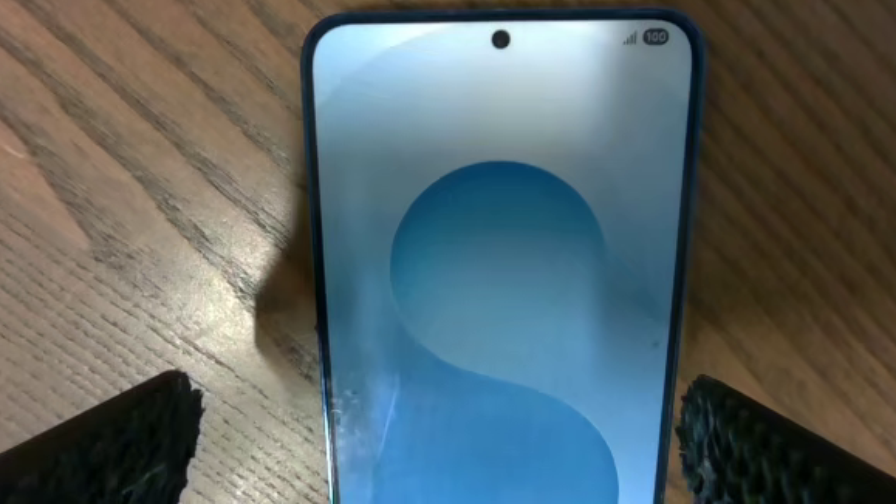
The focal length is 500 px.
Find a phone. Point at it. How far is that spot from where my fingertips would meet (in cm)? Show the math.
Where the fingertips would meet: pixel (438, 404), depth ≈ 9.5 cm
Phone: pixel (503, 119), depth ≈ 9.5 cm
Forward = object depth − fingertip depth = 9.5 − 9.5 = 0.0 cm
Right of the fingertips ≈ 1.2 cm
Down from the fingertips ≈ -5.4 cm
Total distance = √(forward² + right² + down²) = √(0.0² + 1.2² + (-5.4)²) = 5.5 cm
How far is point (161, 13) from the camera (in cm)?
10.0
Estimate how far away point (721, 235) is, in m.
0.109
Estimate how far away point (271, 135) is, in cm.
10.5
